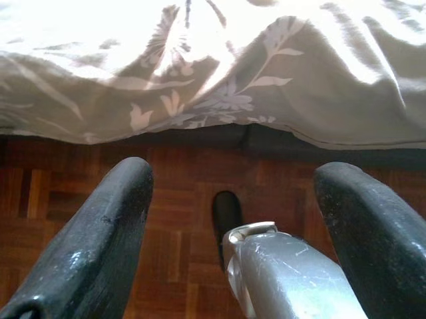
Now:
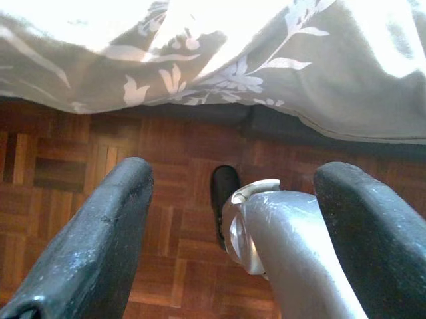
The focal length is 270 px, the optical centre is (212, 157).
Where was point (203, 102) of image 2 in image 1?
[202, 124]
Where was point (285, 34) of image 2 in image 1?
[266, 57]
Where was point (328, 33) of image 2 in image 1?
[302, 52]
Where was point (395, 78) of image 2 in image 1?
[368, 84]
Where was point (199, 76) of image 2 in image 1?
[194, 97]
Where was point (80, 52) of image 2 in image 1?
[92, 85]
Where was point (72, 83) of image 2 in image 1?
[84, 114]
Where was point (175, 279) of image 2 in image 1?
[187, 306]
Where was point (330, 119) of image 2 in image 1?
[318, 129]
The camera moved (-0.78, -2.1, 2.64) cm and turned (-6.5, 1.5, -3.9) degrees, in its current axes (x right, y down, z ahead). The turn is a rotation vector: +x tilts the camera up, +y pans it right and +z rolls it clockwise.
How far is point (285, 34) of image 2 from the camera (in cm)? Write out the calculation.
In image 1: (266, 57)
Lens distortion: small
Corrected for the turn = (266, 57) rotated by (6.5, -1.5, 3.9) degrees = (269, 25)
Shift in x = 269 - 285 = -16 px
Pixels from centre = 269 - 212 = 57 px
Depth = (focal length · move right - pixels from centre · move ahead) / shift = (270 · (-0.78) - 57 · 2.64) / (-16) = (-210.6 - 150.48) / (-16) = -361.08 / (-16) = 22.6 cm
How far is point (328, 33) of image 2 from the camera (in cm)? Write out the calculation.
In image 1: (302, 52)
Lens distortion: small
Corrected for the turn = (302, 52) rotated by (6.5, -1.5, 3.9) degrees = (307, 23)
Shift in x = 307 - 328 = -21 px
Pixels from centre = 307 - 212 = 95 px
Depth = (focal length · move right - pixels from centre · move ahead) / shift = (270 · (-0.78) - 95 · 2.64) / (-21) = (-210.6 - 250.8) / (-21) = -461.4 / (-21) = 22.0 cm
